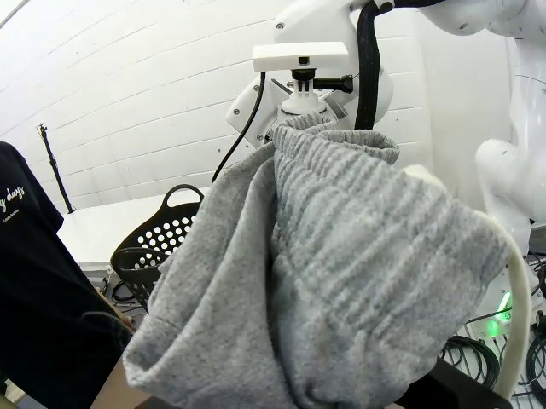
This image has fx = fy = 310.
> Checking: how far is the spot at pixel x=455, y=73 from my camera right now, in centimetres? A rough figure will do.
137 centimetres.
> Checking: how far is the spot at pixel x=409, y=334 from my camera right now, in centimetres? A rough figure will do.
7 centimetres.
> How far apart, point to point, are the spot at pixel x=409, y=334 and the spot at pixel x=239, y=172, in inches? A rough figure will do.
3 inches.
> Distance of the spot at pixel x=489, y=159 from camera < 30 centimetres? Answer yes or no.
No.
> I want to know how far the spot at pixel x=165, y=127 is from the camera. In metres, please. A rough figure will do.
1.77 metres.
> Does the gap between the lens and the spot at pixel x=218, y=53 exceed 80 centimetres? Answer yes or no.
Yes.
